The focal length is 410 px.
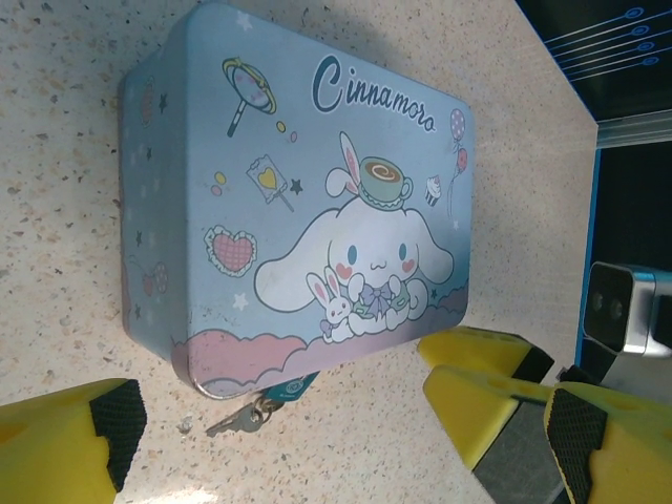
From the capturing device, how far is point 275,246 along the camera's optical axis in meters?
0.145

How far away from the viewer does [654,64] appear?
55.1 centimetres

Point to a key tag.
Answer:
[276, 392]

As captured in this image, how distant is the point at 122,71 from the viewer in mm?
176

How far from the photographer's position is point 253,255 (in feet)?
0.457

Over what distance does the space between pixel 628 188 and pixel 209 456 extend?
77.8 centimetres

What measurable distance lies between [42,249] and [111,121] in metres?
0.060

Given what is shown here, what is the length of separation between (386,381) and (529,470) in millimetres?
160

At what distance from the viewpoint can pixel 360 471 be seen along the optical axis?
11.72 inches

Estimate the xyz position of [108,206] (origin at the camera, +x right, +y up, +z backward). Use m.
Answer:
(-0.098, 0.019, -0.175)

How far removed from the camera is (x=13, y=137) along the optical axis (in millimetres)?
152

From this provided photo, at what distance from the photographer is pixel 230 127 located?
0.426ft

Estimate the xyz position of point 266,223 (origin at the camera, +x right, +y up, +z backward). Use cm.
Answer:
(-2.4, 1.0, -14.2)

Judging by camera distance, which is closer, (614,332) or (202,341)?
(202,341)

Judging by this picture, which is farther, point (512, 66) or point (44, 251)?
point (512, 66)

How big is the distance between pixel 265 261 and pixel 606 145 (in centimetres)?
78.5

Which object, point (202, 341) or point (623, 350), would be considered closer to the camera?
point (202, 341)

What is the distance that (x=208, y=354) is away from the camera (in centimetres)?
13.0
